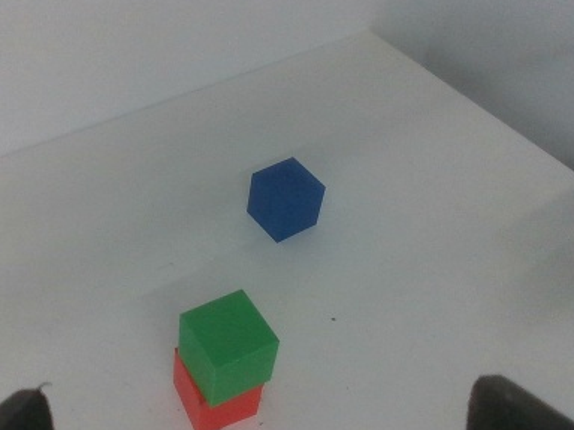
[INFO] width of the blue cube at column 287, row 191 (cm): 7.1
[INFO] the green cube at column 227, row 338 or the blue cube at column 287, row 191 in front: green cube
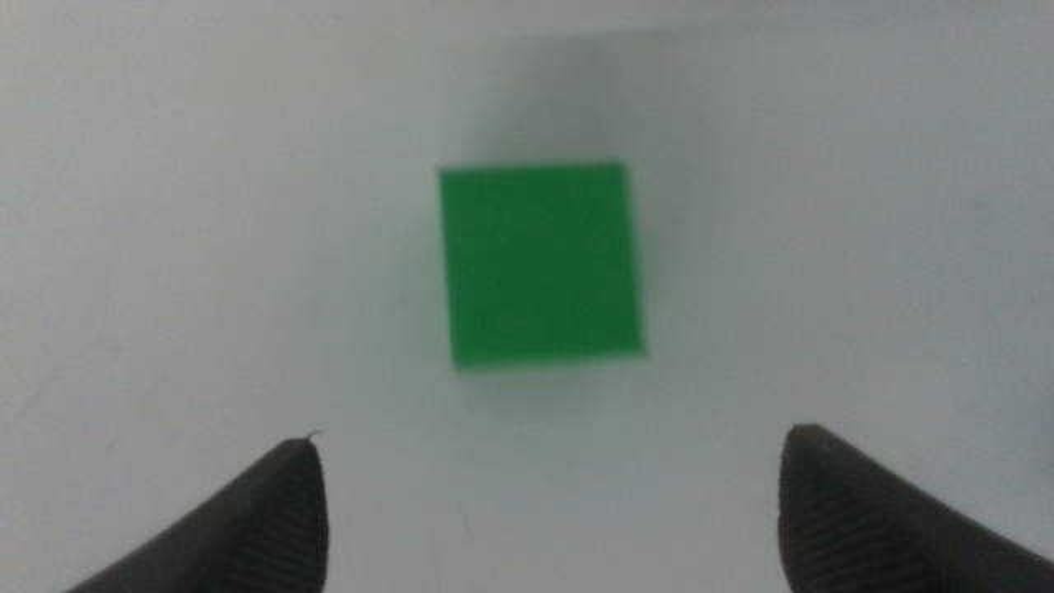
[INFO] width of the green cube at column 536, row 219 (cm): 4.9
